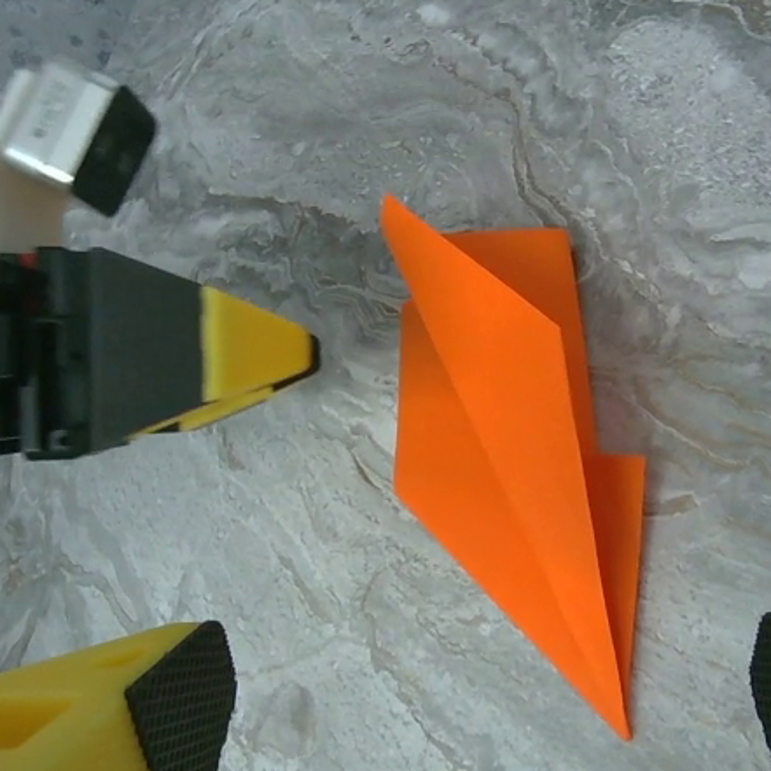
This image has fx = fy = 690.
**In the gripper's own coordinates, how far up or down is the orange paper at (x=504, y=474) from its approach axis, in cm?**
Move 5.6 centimetres down.

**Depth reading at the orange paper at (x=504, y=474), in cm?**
Roughly 23.9 centimetres.

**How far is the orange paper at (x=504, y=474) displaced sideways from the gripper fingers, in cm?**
Best guess: 0.6 centimetres to the right.

